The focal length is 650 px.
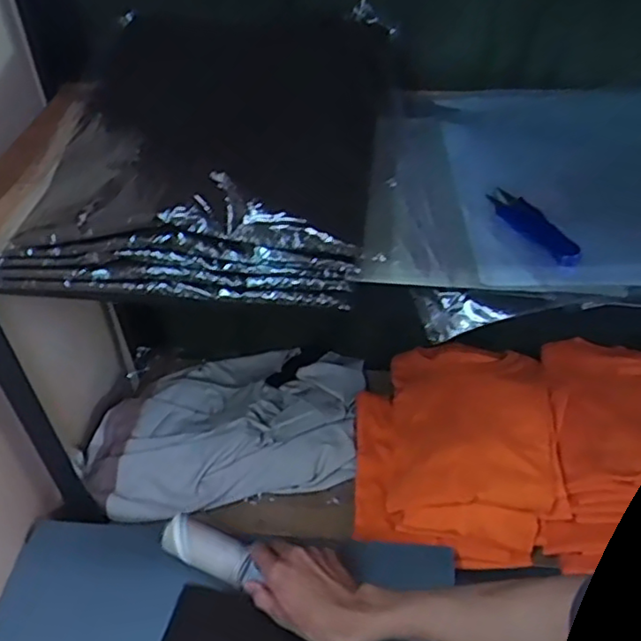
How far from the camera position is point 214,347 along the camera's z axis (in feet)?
3.541

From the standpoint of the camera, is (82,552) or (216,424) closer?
(82,552)

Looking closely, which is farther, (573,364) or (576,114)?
(573,364)

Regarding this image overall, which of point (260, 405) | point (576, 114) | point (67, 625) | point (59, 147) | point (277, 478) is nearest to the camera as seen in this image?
point (59, 147)

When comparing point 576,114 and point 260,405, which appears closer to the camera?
point 576,114

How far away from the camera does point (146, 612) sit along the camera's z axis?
30.61 inches

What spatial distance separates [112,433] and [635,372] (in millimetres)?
716

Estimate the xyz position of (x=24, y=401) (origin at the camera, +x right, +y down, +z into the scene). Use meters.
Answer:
(-0.304, 0.083, 0.669)

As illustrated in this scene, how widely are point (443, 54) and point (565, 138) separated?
0.561ft

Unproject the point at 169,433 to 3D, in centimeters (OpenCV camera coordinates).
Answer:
(-21.0, 15.7, 90.9)

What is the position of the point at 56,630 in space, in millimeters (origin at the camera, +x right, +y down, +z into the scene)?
(-300, 354, 744)

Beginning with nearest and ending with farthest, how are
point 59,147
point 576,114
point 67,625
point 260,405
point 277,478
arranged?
point 59,147
point 576,114
point 67,625
point 277,478
point 260,405

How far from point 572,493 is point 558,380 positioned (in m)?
0.156

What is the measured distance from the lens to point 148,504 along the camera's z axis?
85.5cm

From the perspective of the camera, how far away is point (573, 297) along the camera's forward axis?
0.448 m

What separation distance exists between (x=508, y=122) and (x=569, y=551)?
507mm

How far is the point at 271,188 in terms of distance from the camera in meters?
0.851

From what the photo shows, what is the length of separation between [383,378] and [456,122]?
479 millimetres

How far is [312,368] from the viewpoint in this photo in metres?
0.997

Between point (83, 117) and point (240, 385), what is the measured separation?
560mm

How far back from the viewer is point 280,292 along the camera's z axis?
1.526 feet

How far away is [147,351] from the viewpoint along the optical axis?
1.068m

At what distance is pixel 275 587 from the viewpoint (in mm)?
659
